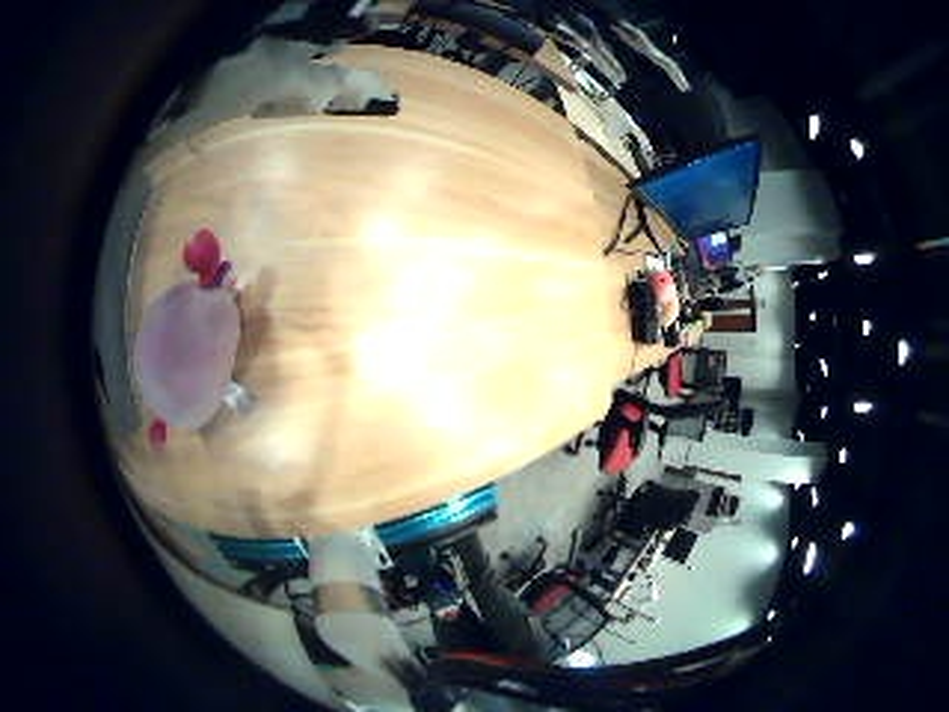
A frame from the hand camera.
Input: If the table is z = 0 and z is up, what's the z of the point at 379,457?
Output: about 0.0 inches
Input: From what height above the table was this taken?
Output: about 9.4 inches
